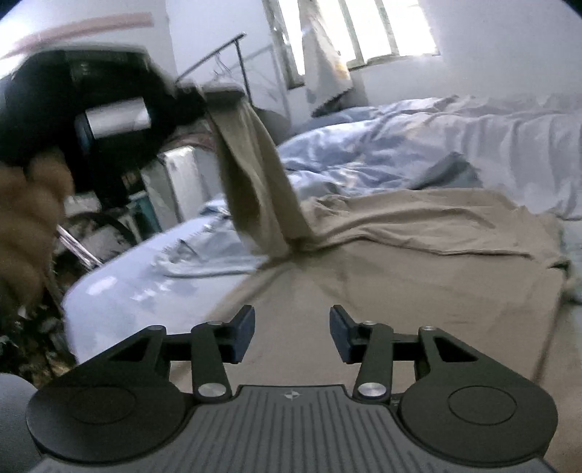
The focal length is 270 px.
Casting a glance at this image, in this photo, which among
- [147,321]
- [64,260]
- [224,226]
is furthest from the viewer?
[64,260]

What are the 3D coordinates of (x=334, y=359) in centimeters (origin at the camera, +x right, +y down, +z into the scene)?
(4.2, 10.9, 24.5)

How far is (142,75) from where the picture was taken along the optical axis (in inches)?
4.30

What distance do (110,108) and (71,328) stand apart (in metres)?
0.53

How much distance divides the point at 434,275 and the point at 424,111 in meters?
0.84

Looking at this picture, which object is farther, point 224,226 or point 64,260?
point 64,260

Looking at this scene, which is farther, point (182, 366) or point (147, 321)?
point (147, 321)

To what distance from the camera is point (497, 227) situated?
13.48 inches

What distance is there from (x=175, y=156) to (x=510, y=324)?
1340 millimetres

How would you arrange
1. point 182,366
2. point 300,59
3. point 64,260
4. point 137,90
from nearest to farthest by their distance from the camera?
point 137,90 → point 182,366 → point 64,260 → point 300,59

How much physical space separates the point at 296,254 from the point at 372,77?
1.18 m

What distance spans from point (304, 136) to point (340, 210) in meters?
0.70

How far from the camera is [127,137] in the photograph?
0.487ft

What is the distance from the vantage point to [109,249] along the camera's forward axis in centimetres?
134.1

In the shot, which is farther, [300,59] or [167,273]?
[300,59]

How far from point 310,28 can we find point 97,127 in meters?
1.42

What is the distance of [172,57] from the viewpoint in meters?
1.86

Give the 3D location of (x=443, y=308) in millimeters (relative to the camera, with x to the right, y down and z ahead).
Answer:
(165, 67, 256)

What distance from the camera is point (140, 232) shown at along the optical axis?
1.58 meters

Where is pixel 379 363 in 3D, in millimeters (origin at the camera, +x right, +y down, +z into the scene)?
(24, 32, 67)

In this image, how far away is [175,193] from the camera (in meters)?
1.20

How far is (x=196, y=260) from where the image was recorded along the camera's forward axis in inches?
22.02

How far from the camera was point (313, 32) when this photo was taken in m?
1.07
